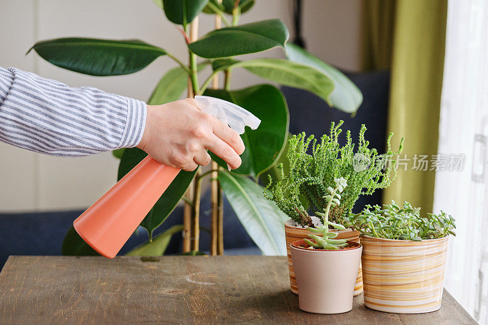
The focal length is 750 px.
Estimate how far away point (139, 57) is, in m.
1.40
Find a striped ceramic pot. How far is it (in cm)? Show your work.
Pixel: (403, 274)
Endpoints: (363, 272), (443, 275)
Size in the image = √((443 - 363)² + (275 - 272)²) = 80 px
Real size ≈ 10.3 cm
Depth = focal length × real size / size in the image = 750 × 10.3 / 80 = 96.6 cm
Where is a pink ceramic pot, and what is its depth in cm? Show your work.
Pixel: (304, 234)
Endpoints: (286, 239), (360, 265)
Size in the image = √((360 - 286)² + (265 - 239)²) = 78 px
Real size ≈ 10.8 cm
Depth = focal length × real size / size in the image = 750 × 10.8 / 78 = 103.8 cm
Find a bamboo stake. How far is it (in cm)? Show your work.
Pixel: (215, 183)
Endpoints: (215, 254), (219, 0)
Size in the image = √((219 - 215)² + (254 - 0)²) = 254 px
Real size ≈ 57.4 cm
Depth = focal length × real size / size in the image = 750 × 57.4 / 254 = 169.5 cm
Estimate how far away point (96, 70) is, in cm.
139.6
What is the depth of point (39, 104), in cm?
93.4
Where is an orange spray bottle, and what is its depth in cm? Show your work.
Pixel: (144, 187)
Endpoints: (84, 240), (236, 105)
Size in the image = √((236 - 84)² + (240 - 105)²) = 203 px
Real size ≈ 26.5 cm
Depth = focal length × real size / size in the image = 750 × 26.5 / 203 = 97.9 cm
